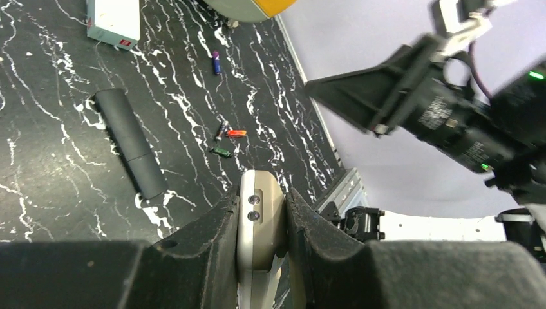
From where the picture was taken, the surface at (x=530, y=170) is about 26.0 cm away.
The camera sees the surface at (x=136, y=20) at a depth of 38.4 cm.
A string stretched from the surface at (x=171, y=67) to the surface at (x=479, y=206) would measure 77.9 cm.
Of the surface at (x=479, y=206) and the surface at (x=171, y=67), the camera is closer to the surface at (x=171, y=67).
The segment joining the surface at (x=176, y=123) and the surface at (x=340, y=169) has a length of 51.3 cm.
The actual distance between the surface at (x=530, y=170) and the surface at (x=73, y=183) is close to 47.3 cm.
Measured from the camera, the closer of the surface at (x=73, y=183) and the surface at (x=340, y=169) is the surface at (x=73, y=183).
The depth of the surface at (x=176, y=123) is 43.2 cm.
